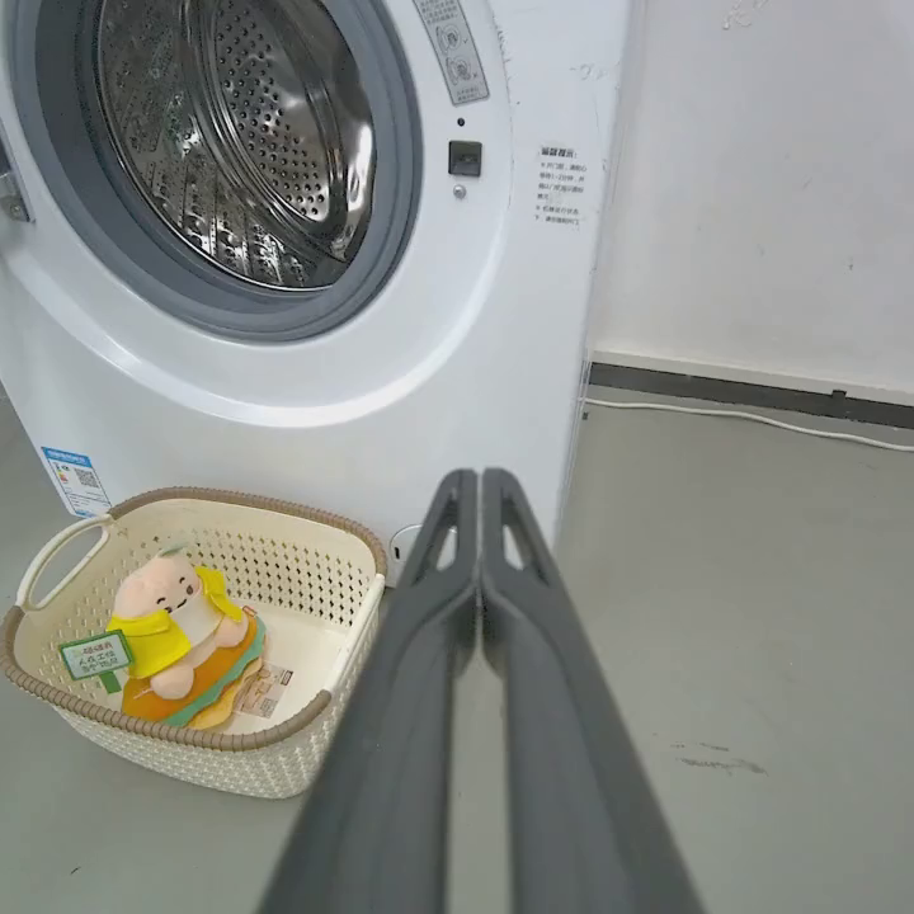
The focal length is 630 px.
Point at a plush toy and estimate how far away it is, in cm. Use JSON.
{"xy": [193, 636], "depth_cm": 55.1}
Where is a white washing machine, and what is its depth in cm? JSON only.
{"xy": [255, 198], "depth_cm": 54.6}
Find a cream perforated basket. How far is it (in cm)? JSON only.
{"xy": [300, 560], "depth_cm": 65.3}
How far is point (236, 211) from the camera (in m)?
0.557
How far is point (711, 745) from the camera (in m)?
0.592
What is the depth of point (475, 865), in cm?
51.1
